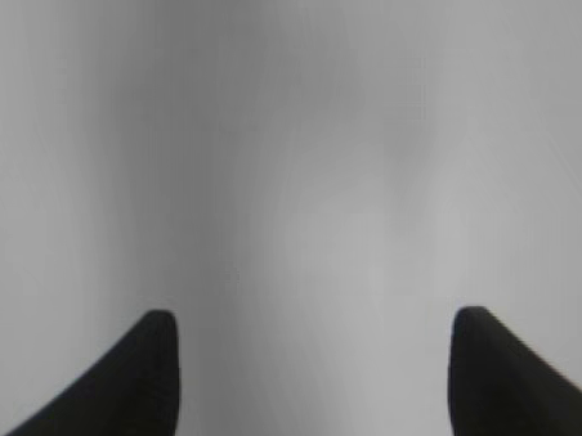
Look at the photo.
[request] Let me know the depth of the spot at pixel column 245, row 279. Measure in meters. Return JSON.
[reply] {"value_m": 0.255}
[request] Would the spot at pixel column 1, row 64 be more than 0.1 m from the camera in this shot? Return JSON.
[reply] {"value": true}
[request] Is the spot at pixel column 225, row 242 farther from the camera than the spot at pixel column 156, row 422, or is it the other way around? Return JSON.
[reply] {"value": "spot at pixel column 225, row 242"}
[request] Distance from camera to the spot at pixel column 401, row 242: does it exceed 0.52 m? Return JSON.
[reply] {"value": false}
[request] What is the distance between the camera and the spot at pixel column 422, row 26? Measure in meters. Return JSON.
[reply] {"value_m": 0.231}
[request] depth from camera for the spot at pixel column 450, row 255
Measure in meters. Return JSON.
[reply] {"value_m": 0.249}
[request] Find the distance between the spot at pixel column 156, row 422 and the spot at pixel column 422, row 26. Measure in meters. Return JSON.
[reply] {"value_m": 0.177}
